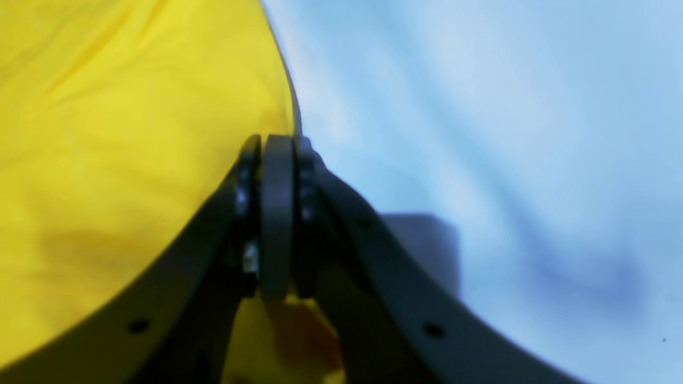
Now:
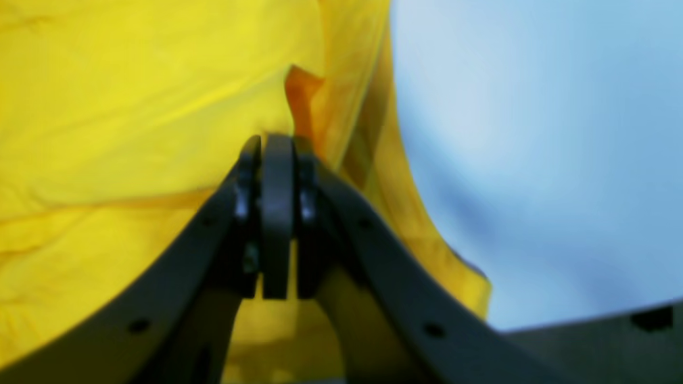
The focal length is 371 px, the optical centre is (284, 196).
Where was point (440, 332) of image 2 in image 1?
on the gripper
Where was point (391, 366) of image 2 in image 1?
on the gripper
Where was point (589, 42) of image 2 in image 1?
out of view
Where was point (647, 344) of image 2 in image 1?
out of view
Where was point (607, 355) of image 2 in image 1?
out of view
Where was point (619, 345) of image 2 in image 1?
out of view
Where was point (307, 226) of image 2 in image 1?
on the gripper
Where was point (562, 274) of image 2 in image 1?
out of view
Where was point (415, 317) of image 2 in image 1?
on the gripper
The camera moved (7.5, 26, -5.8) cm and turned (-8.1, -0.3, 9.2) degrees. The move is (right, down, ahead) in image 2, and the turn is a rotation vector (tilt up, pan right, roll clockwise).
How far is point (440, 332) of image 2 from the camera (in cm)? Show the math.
Same point in image 1: it moves with the camera, so can't triangulate
Depth ≈ 5.8 cm
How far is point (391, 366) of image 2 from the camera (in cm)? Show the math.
Same point in image 1: it moves with the camera, so can't triangulate
Depth ≈ 6.1 cm
